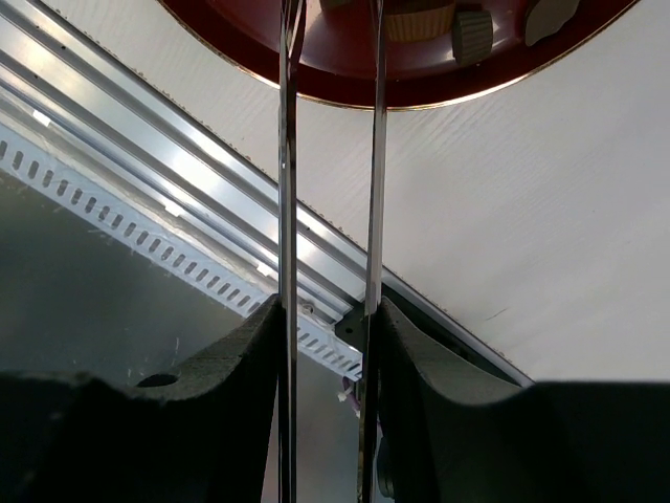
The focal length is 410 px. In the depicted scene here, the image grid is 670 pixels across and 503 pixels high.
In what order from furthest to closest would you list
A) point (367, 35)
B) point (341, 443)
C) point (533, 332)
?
point (341, 443) → point (533, 332) → point (367, 35)

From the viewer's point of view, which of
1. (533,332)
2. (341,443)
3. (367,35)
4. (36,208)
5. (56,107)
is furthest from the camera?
(341,443)

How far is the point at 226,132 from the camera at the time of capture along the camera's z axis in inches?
10.71

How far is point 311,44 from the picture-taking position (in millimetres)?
230

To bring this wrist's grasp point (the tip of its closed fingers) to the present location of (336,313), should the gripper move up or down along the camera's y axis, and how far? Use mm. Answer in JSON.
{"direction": "down", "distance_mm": 38}

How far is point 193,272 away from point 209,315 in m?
0.05

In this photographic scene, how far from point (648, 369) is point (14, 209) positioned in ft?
1.88

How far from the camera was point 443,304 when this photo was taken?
35.1cm

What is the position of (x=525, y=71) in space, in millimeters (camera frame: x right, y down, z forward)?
(98, -93, 210)

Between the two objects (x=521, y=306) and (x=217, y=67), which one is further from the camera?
(x=521, y=306)

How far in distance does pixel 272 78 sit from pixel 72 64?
0.13 metres

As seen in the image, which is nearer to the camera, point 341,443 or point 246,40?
point 246,40

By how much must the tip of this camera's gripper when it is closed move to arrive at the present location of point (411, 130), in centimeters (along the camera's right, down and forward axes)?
(5.1, -9.5, 11.1)

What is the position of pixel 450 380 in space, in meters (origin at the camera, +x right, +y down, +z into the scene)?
(0.020, 0.023, 0.071)

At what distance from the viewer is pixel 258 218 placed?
0.31 m

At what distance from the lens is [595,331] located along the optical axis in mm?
357

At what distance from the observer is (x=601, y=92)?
238mm

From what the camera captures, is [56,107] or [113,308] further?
[113,308]

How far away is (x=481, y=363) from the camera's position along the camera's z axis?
0.38m

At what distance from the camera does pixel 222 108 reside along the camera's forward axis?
26.2 cm

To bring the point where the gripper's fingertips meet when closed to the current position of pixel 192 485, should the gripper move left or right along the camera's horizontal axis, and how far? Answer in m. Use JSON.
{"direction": "left", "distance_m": 0.018}

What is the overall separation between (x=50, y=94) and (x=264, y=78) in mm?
152

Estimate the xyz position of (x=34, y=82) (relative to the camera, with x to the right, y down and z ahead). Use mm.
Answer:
(-194, -108, 260)

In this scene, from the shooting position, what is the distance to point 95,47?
24.4cm

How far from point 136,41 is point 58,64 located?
56 mm

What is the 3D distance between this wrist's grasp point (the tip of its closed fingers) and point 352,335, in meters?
0.23

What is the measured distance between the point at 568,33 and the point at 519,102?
0.151 ft
